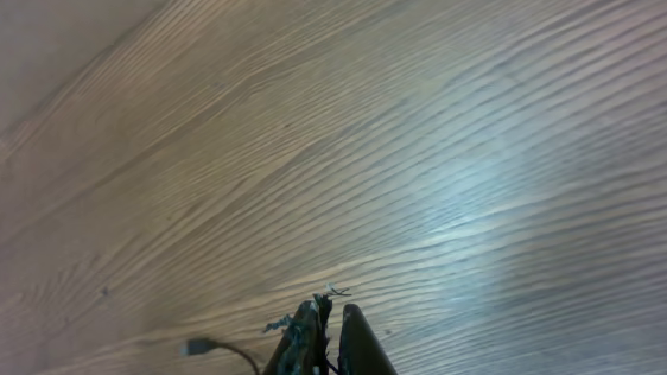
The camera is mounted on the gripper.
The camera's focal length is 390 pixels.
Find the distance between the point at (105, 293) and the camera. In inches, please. 20.0
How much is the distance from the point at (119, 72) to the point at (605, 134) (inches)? 21.7
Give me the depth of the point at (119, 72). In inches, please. 20.0
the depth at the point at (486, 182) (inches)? 12.5
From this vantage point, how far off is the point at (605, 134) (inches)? 11.2
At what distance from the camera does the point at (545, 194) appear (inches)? 11.8
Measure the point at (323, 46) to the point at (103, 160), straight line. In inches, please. 13.5
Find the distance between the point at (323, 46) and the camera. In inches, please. 15.1
